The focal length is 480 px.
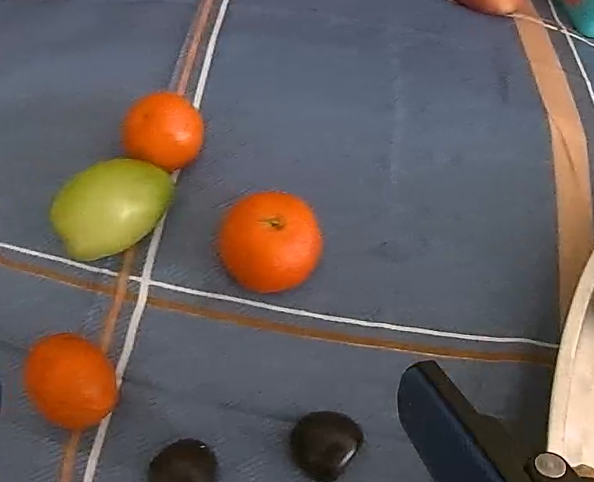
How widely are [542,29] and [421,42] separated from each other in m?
0.108

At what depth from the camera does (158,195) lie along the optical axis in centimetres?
18.7

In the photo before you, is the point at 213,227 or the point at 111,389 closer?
the point at 111,389

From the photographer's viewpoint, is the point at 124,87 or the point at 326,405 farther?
the point at 124,87

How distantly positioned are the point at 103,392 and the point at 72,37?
0.209m

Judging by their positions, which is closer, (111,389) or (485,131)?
(111,389)

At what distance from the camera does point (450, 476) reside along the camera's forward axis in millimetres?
86

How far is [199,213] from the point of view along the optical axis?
0.207m

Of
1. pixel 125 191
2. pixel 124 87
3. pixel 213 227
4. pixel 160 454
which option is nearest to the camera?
pixel 160 454

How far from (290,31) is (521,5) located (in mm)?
184

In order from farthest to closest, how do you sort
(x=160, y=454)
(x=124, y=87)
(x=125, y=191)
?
1. (x=124, y=87)
2. (x=125, y=191)
3. (x=160, y=454)

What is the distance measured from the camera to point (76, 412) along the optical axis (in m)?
0.147

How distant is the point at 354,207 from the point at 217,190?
6.2 centimetres

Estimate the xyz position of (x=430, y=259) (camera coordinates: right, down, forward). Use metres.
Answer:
(0.060, 0.009, 0.207)

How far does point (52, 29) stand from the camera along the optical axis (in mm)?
246

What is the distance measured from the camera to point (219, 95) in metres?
0.232

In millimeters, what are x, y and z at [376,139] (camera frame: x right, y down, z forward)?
(39, -48, 228)

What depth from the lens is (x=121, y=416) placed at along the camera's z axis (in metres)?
0.169

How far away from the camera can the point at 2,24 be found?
0.812ft

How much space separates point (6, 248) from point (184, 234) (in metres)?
0.084

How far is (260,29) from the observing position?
0.830ft

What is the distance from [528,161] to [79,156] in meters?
0.227

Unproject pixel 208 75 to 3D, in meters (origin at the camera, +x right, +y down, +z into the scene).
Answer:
(-0.044, -0.087, 0.237)
